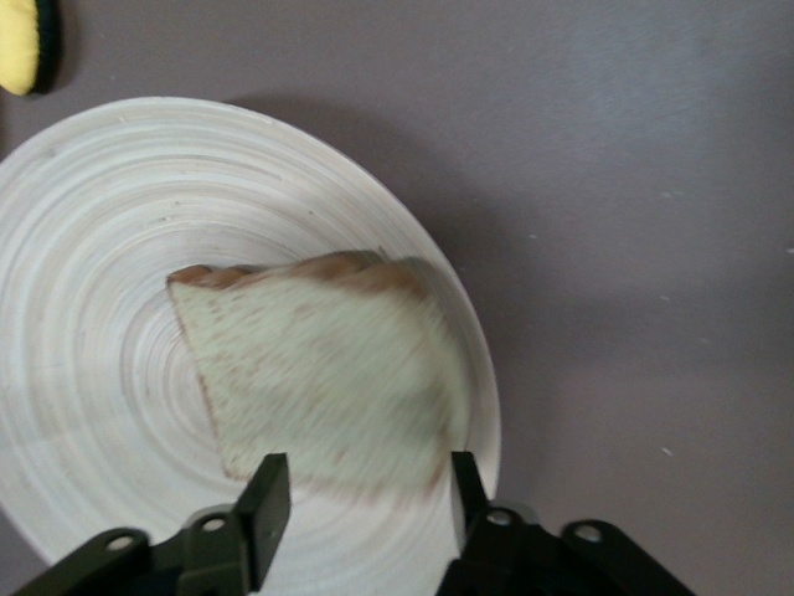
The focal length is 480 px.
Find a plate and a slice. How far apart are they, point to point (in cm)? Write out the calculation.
Plate: at (133, 191), depth ≈ 22.9 cm
Slice: at (329, 360), depth ≈ 20.5 cm
Gap in the image plane ≈ 12.5 cm
Depth gap = 22.9 - 20.5 = 2.4 cm
Total distance = √(gap in the image plane² + depth gap²) = √(12.5² + 2.4²) = 12.7 cm
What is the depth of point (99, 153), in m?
0.220
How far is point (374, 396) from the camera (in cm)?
20.6
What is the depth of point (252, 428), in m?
0.226
